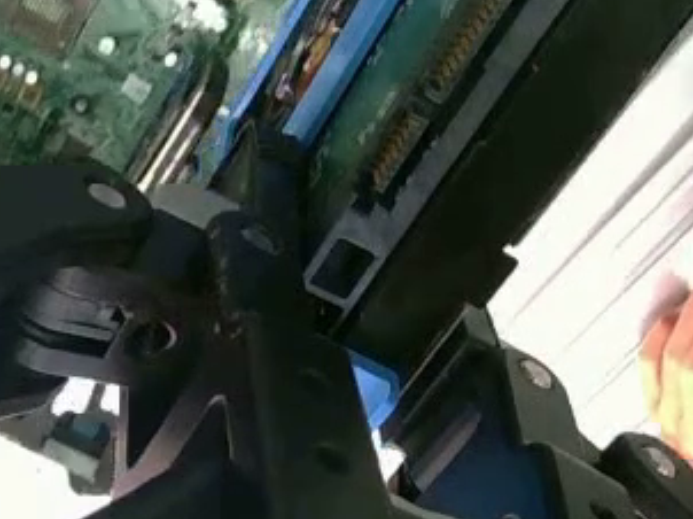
Estimate the camera's range to the point at column 370, row 159.
The camera is 127 millimeters from the point at column 370, row 159.

Please report the distance between the lens and the point at column 563, row 24.
117 millimeters from the camera.

Tell me which of the point at column 570, row 506 and the point at column 269, row 148 is more distant from the lens.
The point at column 269, row 148 is farther.

How far away from the viewer does the point at column 655, row 212 sit?
It's about 515 millimeters away.

